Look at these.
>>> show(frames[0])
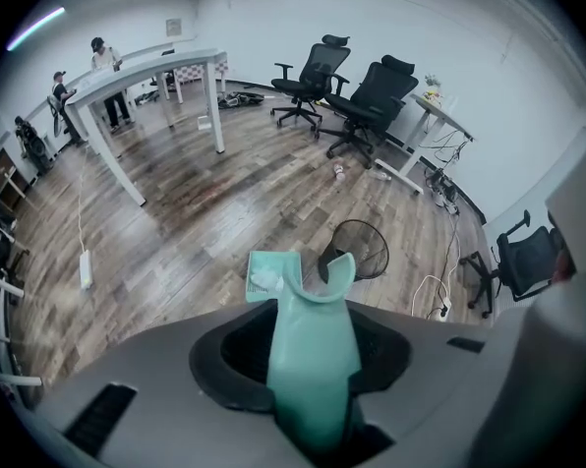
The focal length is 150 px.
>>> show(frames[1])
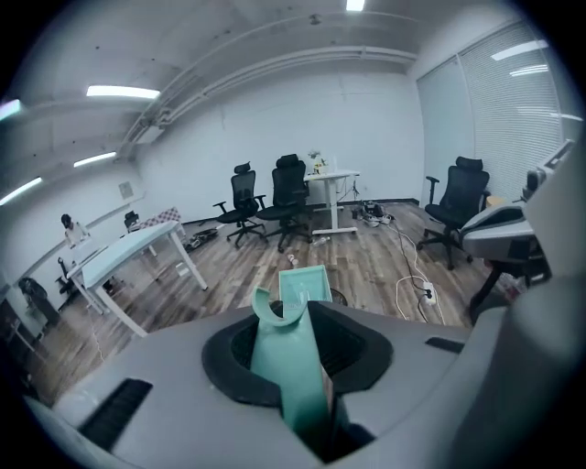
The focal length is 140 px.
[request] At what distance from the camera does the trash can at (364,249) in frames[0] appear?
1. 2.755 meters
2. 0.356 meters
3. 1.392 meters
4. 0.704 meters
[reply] 4
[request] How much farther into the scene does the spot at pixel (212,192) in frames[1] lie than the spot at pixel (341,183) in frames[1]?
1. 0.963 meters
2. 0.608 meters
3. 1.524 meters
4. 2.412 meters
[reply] 2
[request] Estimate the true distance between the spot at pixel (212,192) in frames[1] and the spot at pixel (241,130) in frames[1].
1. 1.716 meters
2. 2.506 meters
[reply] 1
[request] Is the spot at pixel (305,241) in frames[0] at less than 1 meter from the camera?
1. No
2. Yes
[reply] 2
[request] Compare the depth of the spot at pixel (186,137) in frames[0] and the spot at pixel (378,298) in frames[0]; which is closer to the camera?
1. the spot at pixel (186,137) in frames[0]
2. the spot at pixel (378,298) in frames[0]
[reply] 2
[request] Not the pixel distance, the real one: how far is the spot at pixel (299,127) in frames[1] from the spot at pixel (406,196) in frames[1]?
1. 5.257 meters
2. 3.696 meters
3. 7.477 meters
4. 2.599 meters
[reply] 4
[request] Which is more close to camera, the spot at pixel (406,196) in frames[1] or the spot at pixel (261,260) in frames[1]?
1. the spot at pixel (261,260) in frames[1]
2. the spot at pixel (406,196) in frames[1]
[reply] 1
